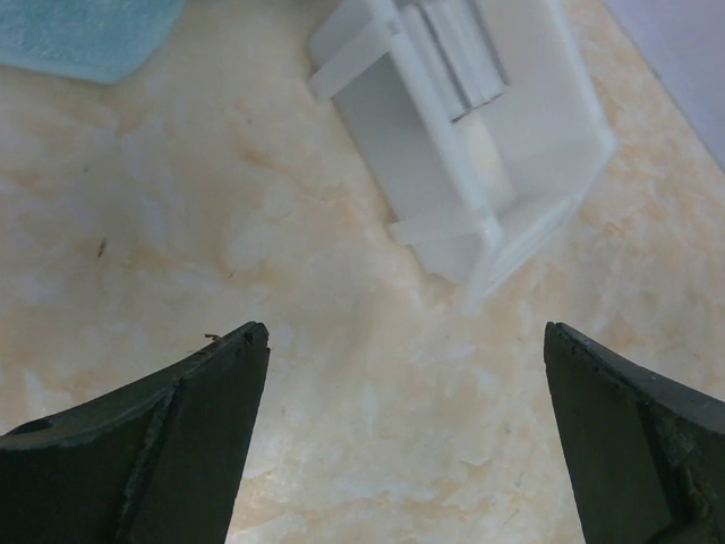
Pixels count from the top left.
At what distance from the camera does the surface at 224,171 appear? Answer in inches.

9.7 inches from the camera.

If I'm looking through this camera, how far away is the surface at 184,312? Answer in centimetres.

Depth: 23.4 centimetres.

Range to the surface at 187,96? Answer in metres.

0.240 metres or so.

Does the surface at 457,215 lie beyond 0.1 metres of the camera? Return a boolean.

True

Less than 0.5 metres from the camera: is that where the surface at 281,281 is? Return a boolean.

True

